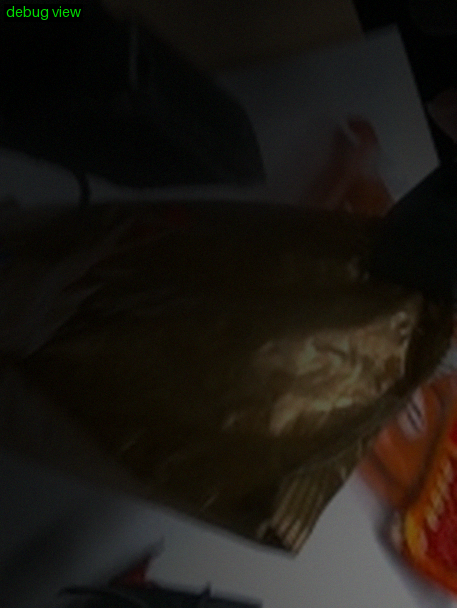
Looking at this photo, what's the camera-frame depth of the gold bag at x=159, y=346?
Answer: ~0.111 meters.
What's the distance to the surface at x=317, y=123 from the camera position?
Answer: ~0.415 meters.
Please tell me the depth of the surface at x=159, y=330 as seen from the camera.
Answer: ~0.112 meters.
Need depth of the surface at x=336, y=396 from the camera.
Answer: ~0.111 meters.
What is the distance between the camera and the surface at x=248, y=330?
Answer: ~0.112 meters.
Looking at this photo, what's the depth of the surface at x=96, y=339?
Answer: ~0.111 meters.
